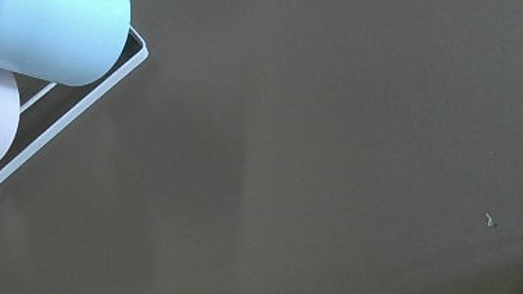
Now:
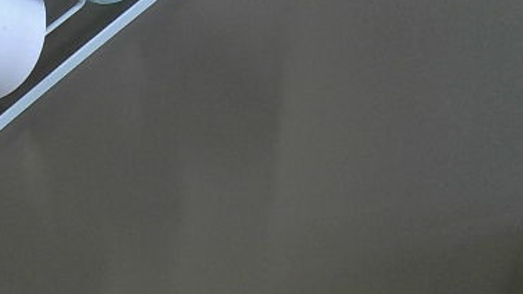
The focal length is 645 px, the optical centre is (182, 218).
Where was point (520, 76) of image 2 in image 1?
[463, 135]
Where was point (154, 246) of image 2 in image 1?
out of view
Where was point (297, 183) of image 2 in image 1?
[260, 240]
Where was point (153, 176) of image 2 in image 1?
[127, 237]
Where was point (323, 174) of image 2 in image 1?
[284, 230]
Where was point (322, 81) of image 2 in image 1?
[280, 144]
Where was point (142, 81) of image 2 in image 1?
[115, 148]
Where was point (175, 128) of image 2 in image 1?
[146, 191]
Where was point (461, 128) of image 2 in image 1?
[410, 184]
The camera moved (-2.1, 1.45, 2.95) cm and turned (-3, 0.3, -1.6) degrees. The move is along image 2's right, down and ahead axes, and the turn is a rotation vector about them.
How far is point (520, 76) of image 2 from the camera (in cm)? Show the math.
Same point in image 1: (463, 135)
Lens distortion: small
Corrected for the turn = (463, 135) rotated by (3, -0.3, 1.6) degrees = (464, 109)
Shift in x = 464 - 520 = -56 px
Pixels from centre = 464 - 182 = 282 px
Depth = (focal length * move right - pixels from centre * move ahead) / shift = (645 * (-2.1) - 282 * 2.95) / (-56) = (-1354.5 - 831.9) / (-56) = -2186.4 / (-56) = 39.0 cm
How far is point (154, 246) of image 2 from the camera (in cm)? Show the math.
Same point in image 1: out of view, so can't triangulate
Estimated depth ~ 39.2 cm
